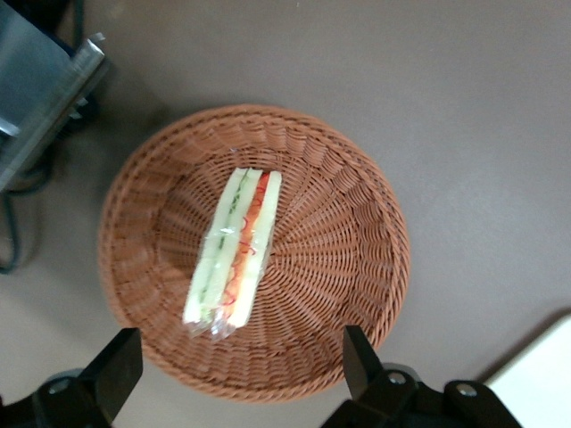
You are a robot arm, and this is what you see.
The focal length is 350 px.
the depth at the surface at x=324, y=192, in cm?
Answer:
Maybe 34.7 cm.
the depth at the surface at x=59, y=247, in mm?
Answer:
Estimated at 384 mm.
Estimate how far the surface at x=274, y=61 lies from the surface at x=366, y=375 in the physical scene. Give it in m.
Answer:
Estimated: 0.303 m.
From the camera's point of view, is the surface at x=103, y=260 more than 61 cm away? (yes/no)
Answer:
No.
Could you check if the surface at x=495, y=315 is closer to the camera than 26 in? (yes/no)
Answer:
Yes.
